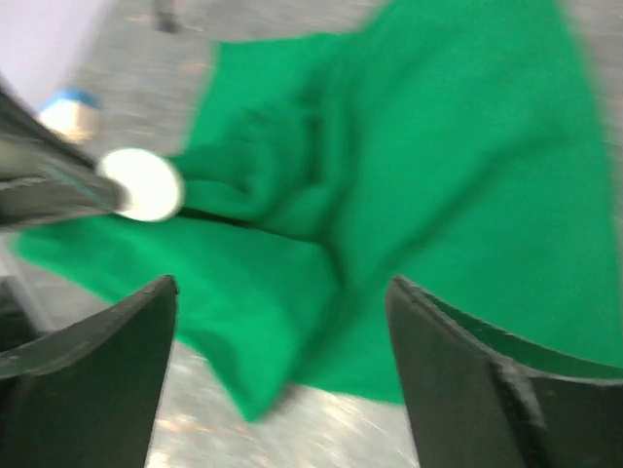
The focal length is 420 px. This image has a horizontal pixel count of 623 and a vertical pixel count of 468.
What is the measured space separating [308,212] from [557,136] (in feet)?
0.530

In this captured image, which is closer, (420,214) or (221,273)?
(221,273)

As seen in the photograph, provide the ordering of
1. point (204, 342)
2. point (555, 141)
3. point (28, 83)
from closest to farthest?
1. point (555, 141)
2. point (204, 342)
3. point (28, 83)

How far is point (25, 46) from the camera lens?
23.63 inches

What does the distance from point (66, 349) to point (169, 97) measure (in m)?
0.434

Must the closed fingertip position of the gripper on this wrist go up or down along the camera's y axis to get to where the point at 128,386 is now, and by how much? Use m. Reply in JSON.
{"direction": "down", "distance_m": 0.020}

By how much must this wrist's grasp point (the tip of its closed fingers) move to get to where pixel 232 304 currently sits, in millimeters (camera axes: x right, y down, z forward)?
(-39, 27, 115)

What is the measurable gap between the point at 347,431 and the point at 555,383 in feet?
0.774

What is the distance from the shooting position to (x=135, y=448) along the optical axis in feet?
0.344

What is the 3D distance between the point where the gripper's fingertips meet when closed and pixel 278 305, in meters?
0.114

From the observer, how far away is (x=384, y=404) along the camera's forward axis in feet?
0.860

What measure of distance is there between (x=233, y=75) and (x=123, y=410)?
372mm

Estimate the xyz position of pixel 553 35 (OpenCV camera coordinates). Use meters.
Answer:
(0.148, -0.122, 0.267)

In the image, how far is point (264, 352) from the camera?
0.276 meters

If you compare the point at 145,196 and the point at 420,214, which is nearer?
the point at 145,196

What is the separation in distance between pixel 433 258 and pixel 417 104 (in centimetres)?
11.0

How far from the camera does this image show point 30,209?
0.710 feet

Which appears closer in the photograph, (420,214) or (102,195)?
(102,195)

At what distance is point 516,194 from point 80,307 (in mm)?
430

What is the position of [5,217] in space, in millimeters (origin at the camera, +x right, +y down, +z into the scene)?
(-165, -9, 215)

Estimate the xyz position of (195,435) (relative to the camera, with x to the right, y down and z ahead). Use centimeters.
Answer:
(-9.2, 15.8, 32.4)

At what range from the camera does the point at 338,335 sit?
28.4 centimetres

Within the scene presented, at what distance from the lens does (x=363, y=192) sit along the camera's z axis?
303 mm

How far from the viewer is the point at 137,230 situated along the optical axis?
0.808 feet

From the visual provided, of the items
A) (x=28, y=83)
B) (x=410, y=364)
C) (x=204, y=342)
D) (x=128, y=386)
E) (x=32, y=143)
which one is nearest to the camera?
(x=128, y=386)

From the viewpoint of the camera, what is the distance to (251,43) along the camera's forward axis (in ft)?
1.346

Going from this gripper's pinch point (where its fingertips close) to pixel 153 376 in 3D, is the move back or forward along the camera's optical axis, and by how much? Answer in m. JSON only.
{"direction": "back", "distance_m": 0.031}
